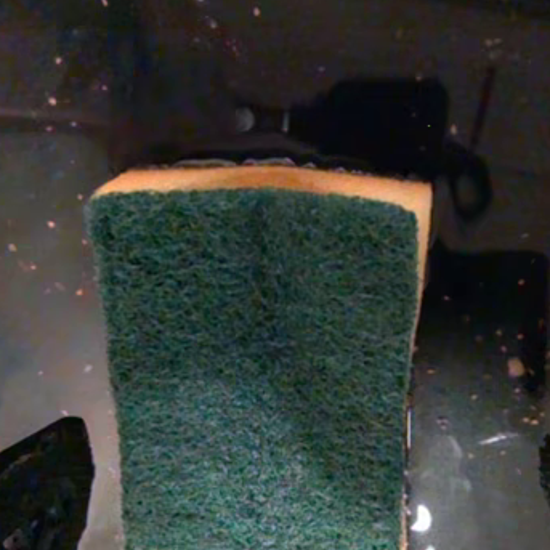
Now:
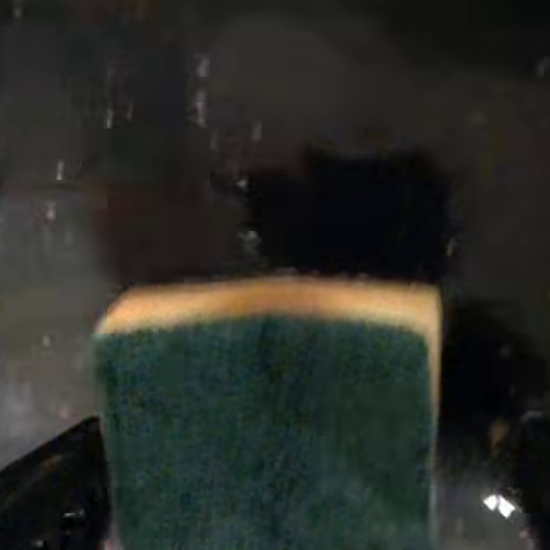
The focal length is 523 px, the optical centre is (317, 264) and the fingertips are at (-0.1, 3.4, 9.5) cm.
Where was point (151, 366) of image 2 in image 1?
[146, 224]
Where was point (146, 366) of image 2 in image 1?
[142, 223]
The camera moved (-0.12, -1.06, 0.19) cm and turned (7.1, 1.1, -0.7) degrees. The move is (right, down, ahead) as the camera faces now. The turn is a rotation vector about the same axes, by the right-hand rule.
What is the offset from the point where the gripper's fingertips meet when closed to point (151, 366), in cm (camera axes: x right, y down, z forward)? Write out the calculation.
Same point in image 1: (146, 224)
Lens distortion: small
Without the rotation = (146, 224) rotated by (-7.1, -1.1, 0.7) degrees = (135, 287)
Shift in y = 287 − 366 = -79 px
Pixels from centre = 287 − 264 = 23 px
Depth = (focal length × move down − pixels from centre × move ahead) / shift = (523 × (-1.06) − 23 × 0.19) / (-79) = (-554.38 − 4.37) / (-79) = -558.75 / (-79) = 7.1 cm
Right of the camera = (x − centre x) × depth / focal length = (151 − 317) × 7.1 / 523 = -2.3 cm
Down from the camera = (y − centre y) × depth / focal length = (366 − 264) × 7.1 / 523 = 1.4 cm
From the fingertips = (right, down, depth) − fingertips = (-2.3, 1.4, 7.1) − (-0.1, 3.4, 9.5) = (-2.2, -2.0, -2.4) cm
Would the fingertips close on that exact spot? no
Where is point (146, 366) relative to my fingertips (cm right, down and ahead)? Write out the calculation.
Same point in image 1: (142, 223)
Lens distortion: small
Without the rotation = (142, 223) rotated by (-7.1, -1.1, 0.7) degrees = (131, 286)
Shift in y = 286 − 366 = -80 px
Pixels from centre = 286 − 264 = 22 px
Depth = (focal length × move down − pixels from centre × move ahead) / shift = (523 × (-1.06) − 22 × 0.19) / (-80) = (-554.38 − 4.18) / (-80) = -558.56 / (-80) = 7.0 cm
Right of the camera = (x − centre x) × depth / focal length = (146 − 317) × 7.0 / 523 = -2.3 cm
Down from the camera = (y − centre y) × depth / focal length = (366 − 264) × 7.0 / 523 = 1.4 cm
From the fingertips = (right, down, depth) − fingertips = (-2.3, 1.4, 7.0) − (-0.1, 3.4, 9.5) = (-2.2, -2.0, -2.5) cm
Would the fingertips close on that exact spot? no
